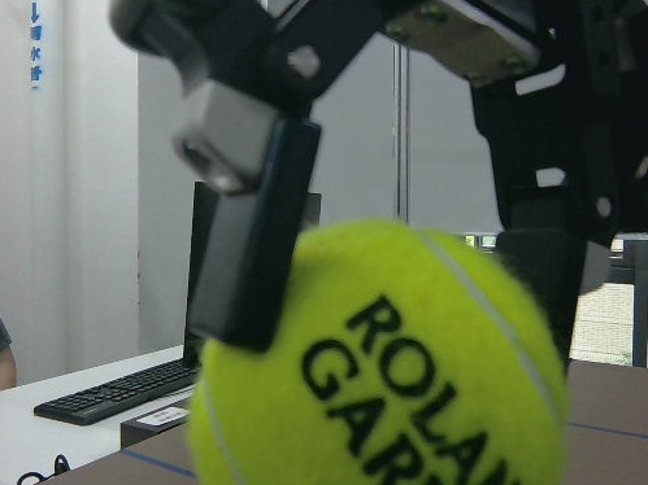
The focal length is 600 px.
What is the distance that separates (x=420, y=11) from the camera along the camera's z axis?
0.113 meters

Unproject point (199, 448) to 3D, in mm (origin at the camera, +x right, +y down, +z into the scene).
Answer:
(-21, 35, 104)

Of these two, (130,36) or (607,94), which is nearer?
(130,36)

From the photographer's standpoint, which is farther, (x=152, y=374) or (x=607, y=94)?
(x=152, y=374)

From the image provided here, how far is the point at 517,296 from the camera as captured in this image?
101 millimetres

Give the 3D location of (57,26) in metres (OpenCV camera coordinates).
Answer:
(-1.057, -0.861, 2.446)

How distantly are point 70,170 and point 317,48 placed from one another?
8.814 ft

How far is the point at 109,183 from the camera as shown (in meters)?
2.465

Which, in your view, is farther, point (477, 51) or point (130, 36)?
point (477, 51)

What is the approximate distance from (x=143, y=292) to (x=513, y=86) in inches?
95.67

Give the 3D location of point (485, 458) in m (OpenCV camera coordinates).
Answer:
(0.025, 0.033, 0.092)

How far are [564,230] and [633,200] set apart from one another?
0.067 ft

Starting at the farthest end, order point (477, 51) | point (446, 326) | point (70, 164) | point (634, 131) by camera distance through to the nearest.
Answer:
point (70, 164) > point (634, 131) > point (477, 51) > point (446, 326)

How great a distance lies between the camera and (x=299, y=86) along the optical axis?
9.8 centimetres

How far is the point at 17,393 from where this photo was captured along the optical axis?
134.5 cm

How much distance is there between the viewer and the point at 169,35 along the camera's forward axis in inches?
3.82

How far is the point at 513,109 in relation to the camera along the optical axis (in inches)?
5.67

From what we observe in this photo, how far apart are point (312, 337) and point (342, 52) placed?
48mm

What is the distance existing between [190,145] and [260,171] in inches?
0.50

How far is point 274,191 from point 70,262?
8.860 feet

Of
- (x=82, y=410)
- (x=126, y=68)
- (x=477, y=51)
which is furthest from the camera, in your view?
(x=126, y=68)

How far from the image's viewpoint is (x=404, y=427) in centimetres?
9.1

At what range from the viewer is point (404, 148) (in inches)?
55.64
